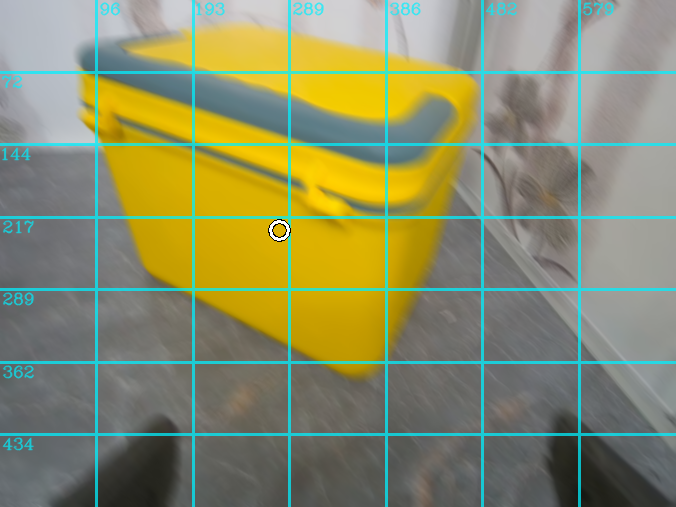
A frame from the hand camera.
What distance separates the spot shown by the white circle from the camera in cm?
Looking through the camera, the spot shown by the white circle is about 19.9 cm away.
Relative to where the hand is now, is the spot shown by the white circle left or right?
Relative to the end effector, the spot shown by the white circle falls on the left.
